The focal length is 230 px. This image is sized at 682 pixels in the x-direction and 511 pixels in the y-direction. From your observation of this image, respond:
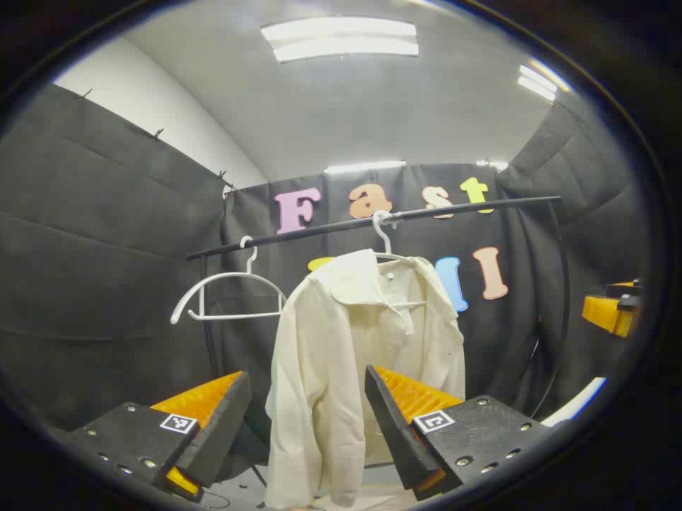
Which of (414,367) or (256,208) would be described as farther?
(256,208)

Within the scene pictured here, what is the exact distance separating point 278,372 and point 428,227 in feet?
3.526

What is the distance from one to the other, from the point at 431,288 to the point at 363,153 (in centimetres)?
275.9

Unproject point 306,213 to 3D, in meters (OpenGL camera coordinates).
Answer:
(-0.194, 0.277, -1.274)

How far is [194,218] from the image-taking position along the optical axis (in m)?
1.026

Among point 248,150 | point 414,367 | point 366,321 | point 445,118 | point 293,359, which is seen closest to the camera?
point 293,359

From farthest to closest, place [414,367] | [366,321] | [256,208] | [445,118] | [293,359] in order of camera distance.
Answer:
[445,118] → [256,208] → [414,367] → [366,321] → [293,359]

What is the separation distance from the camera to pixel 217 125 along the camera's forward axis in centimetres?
166.9

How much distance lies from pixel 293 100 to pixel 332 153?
99.9 cm

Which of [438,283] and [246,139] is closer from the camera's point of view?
[438,283]

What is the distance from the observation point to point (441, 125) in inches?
81.18

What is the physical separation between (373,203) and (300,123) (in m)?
1.710

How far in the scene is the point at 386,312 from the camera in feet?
1.076

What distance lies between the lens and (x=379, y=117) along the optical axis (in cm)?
208.1

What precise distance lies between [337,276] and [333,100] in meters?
2.411

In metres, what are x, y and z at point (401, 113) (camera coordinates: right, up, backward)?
(0.749, 1.768, -1.987)

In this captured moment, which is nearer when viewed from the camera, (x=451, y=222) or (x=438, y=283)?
(x=438, y=283)

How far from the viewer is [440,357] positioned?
1.247ft

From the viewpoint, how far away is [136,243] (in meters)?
0.606

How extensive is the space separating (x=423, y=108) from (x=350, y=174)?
1613mm

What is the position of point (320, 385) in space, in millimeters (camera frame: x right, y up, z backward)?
(-21, -210, -272)

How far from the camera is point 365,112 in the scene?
6.638 ft

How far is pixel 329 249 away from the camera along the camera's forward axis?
113.3 cm
